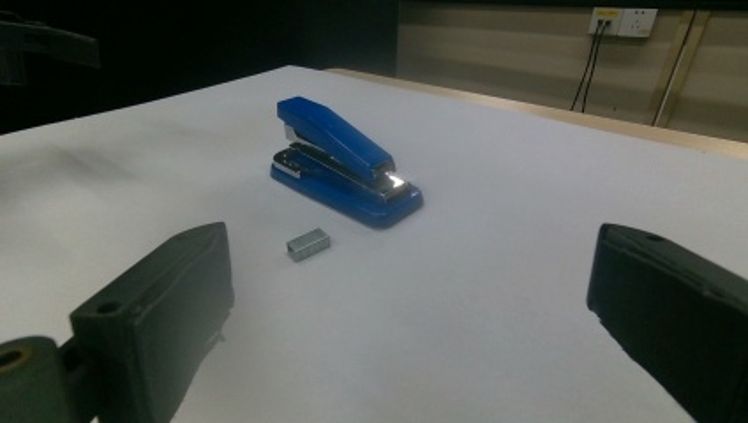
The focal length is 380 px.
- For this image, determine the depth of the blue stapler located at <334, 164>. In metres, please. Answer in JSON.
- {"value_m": 0.286}
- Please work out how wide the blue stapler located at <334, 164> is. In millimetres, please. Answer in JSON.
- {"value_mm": 57}
